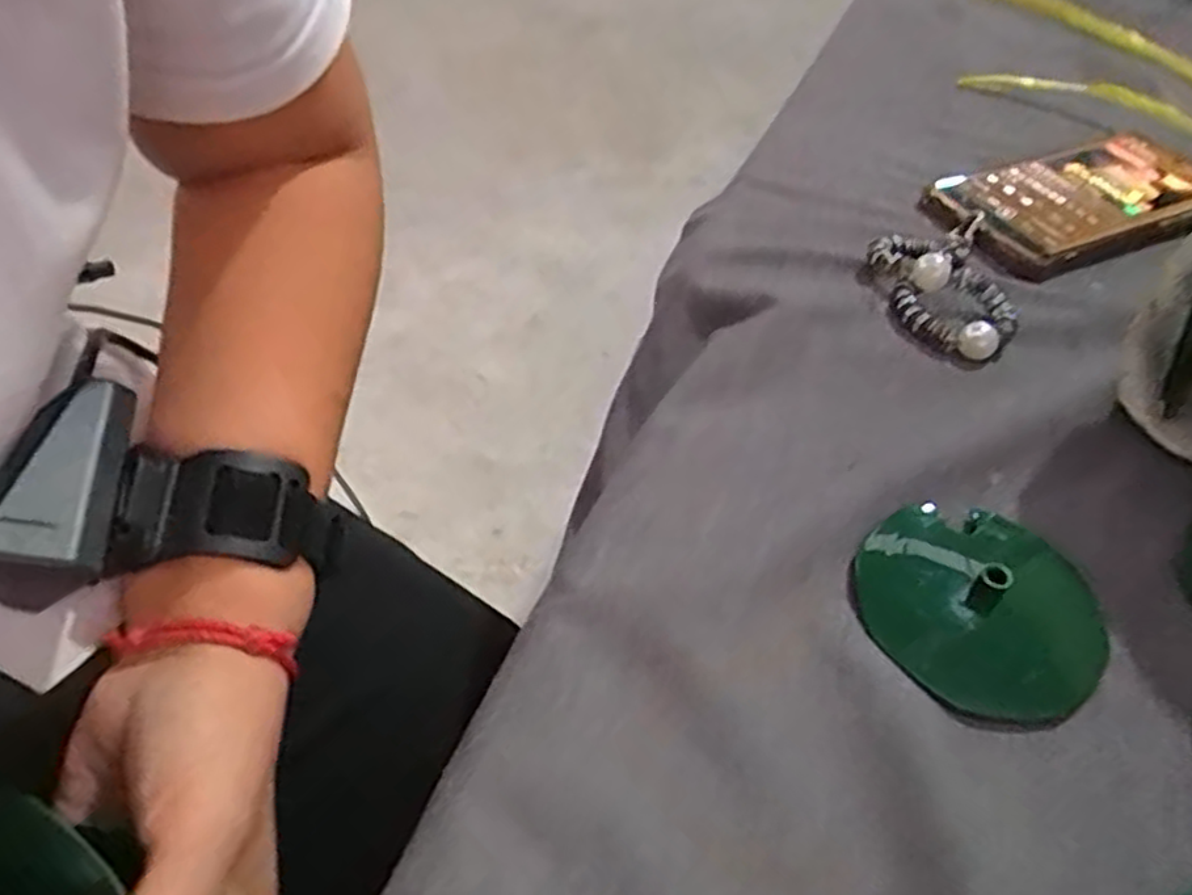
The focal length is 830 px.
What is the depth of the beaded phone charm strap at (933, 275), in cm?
36.2
